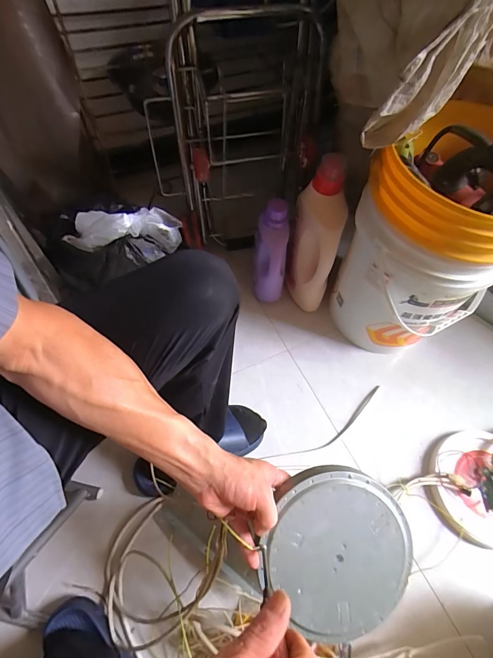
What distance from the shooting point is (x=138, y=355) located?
39.7cm

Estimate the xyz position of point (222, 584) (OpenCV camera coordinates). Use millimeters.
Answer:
(-40, 428, 591)

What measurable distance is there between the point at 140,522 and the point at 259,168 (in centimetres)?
89.3

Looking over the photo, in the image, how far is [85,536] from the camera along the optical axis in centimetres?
66.8

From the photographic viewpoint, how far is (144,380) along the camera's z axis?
39.9cm

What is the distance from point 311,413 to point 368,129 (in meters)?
0.57

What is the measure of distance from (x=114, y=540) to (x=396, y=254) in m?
0.74

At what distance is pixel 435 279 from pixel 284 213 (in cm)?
33.6

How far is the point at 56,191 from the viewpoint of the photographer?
2.970 ft

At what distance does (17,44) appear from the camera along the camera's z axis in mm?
656

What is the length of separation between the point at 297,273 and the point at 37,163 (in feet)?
2.26

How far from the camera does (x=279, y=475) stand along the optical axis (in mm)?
448

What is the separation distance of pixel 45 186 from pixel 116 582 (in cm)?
89.9

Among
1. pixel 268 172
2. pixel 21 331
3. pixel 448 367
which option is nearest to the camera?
pixel 21 331

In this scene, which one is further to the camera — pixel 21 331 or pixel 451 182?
pixel 451 182

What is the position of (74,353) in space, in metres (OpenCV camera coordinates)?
(-0.170, 0.025, 0.350)

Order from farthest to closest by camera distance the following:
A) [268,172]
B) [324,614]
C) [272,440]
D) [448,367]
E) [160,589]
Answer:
[268,172] > [448,367] > [272,440] > [160,589] > [324,614]

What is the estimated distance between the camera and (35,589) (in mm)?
621

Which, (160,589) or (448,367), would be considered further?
(448,367)

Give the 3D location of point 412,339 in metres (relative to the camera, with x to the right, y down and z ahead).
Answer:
(0.385, 0.024, 0.821)

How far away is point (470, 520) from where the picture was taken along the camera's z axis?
0.70 m

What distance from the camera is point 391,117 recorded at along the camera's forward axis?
52.9 cm
